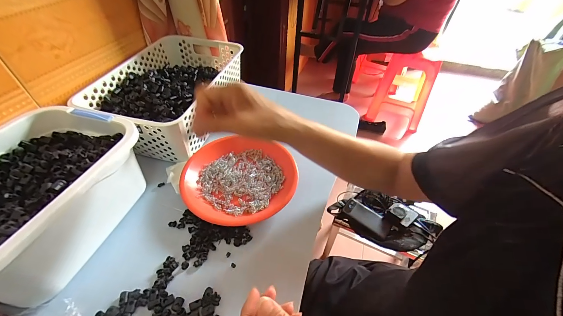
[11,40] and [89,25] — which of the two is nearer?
[11,40]

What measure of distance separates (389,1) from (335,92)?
676 millimetres

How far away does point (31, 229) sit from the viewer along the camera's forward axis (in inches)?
9.49

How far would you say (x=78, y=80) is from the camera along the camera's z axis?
433 millimetres

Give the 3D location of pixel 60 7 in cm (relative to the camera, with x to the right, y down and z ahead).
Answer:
(-34.3, -23.5, 38.3)

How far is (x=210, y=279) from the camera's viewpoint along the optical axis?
12.85 inches

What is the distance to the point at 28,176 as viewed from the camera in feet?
1.064

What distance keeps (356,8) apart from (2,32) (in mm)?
1854

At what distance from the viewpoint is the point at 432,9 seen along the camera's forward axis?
111.7 cm

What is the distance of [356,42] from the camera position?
4.487 ft

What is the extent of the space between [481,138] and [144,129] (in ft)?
1.559

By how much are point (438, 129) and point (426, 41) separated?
0.887 m

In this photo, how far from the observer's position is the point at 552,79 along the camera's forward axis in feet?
4.179

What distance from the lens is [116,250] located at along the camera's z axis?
0.351 metres

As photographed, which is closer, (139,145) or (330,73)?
(139,145)

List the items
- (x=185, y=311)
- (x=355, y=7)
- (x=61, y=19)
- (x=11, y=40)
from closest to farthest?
(x=185, y=311)
(x=11, y=40)
(x=61, y=19)
(x=355, y=7)

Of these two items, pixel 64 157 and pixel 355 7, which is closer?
pixel 64 157

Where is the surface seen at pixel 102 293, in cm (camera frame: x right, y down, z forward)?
(-22.5, 17.1, 30.9)

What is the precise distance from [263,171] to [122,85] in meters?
0.325

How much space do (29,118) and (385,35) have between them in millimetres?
1418

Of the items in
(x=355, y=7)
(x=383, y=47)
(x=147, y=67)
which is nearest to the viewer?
(x=147, y=67)

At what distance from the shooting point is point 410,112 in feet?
4.866

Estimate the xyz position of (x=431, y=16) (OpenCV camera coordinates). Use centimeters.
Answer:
(69.8, -66.0, 114.8)
